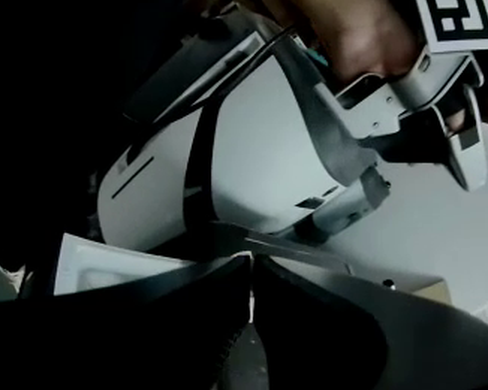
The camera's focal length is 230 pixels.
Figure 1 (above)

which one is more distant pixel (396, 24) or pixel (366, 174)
pixel (366, 174)
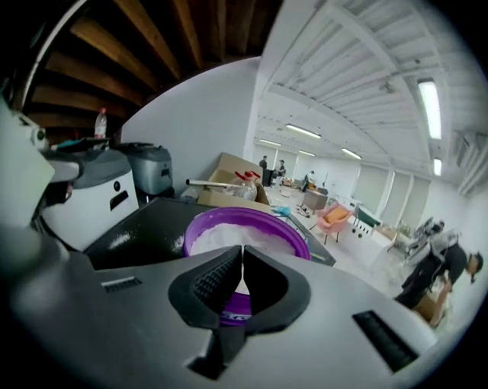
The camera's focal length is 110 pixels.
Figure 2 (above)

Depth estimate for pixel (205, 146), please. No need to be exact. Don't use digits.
one thousand three hundred seven millimetres
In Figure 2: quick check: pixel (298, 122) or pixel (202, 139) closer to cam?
pixel (202, 139)
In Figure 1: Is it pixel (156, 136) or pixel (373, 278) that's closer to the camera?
pixel (156, 136)
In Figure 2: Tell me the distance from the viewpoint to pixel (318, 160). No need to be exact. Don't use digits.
four thousand six hundred eighty-nine millimetres
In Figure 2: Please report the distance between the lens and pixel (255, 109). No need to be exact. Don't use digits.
one thousand four hundred seventy-six millimetres
